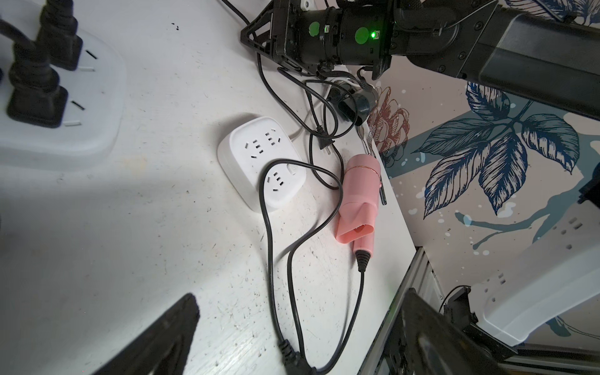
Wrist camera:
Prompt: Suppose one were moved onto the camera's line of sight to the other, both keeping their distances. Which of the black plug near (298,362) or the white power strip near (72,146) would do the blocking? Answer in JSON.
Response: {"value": "the white power strip"}

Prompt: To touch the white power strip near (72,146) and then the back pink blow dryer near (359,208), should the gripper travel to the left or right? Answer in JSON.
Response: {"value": "right"}

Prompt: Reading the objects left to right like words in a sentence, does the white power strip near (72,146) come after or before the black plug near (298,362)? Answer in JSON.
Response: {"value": "before"}

